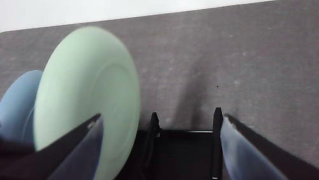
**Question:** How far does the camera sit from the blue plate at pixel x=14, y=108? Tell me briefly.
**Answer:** Looks like 414 mm.

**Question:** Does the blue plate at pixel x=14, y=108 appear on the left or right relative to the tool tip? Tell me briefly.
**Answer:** The blue plate at pixel x=14, y=108? left.

